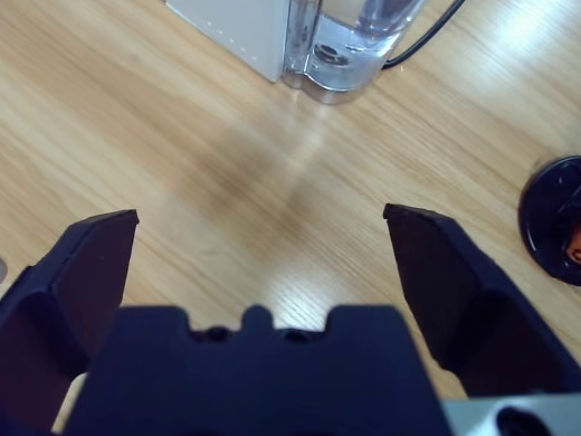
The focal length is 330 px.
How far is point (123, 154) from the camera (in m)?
0.29
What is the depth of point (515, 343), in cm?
6.8
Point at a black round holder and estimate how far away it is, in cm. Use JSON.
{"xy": [563, 196], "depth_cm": 27.1}
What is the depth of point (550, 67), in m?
0.29
